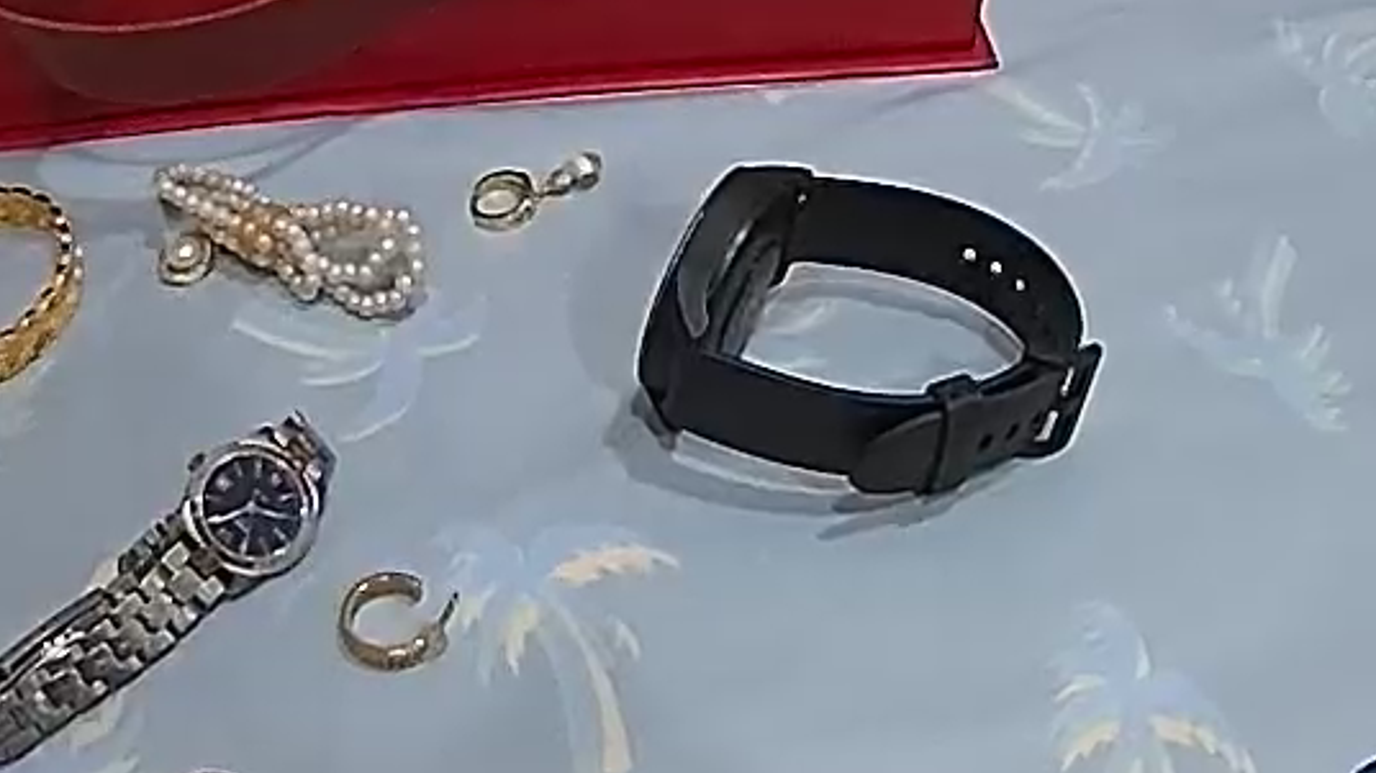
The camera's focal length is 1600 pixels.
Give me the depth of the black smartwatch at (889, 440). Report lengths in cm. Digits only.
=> 27.3
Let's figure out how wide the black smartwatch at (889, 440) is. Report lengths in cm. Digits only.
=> 8.0
